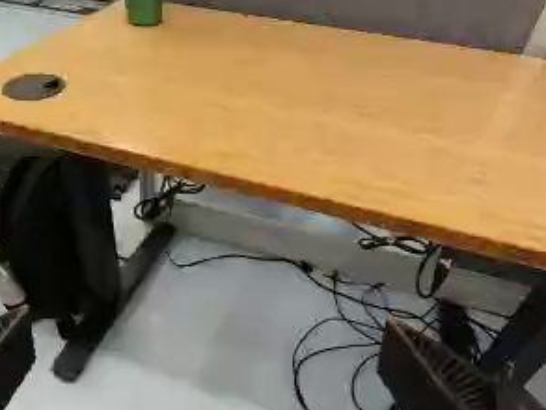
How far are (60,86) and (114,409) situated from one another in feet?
2.378

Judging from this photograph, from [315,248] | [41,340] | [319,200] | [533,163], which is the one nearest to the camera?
[319,200]

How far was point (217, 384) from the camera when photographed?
1.046m

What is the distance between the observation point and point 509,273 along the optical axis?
125.3 cm

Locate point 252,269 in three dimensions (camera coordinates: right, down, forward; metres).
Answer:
(-0.070, 0.197, 1.349)

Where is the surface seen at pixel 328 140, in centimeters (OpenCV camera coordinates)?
(7.2, -8.7, 63.1)

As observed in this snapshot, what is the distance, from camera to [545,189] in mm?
588

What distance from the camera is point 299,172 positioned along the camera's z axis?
1.844ft

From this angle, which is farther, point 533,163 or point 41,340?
point 41,340

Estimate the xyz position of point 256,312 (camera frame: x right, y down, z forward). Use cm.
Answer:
(-5.3, 30.0, 123.1)

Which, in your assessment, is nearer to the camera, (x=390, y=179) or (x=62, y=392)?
(x=390, y=179)

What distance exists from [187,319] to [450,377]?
1.105m

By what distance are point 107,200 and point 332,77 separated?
21.30 inches

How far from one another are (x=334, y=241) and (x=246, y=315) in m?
0.330

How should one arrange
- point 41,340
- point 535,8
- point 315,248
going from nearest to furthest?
point 535,8 → point 41,340 → point 315,248

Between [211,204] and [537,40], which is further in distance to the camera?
[211,204]

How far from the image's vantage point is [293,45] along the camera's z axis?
0.889 meters

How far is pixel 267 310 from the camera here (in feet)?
4.069

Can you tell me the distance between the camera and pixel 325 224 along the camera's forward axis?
133.8 cm

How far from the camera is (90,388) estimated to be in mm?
986

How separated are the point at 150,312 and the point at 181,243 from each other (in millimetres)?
287

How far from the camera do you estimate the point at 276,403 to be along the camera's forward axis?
1.033 m

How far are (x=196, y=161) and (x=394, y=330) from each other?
1.355ft
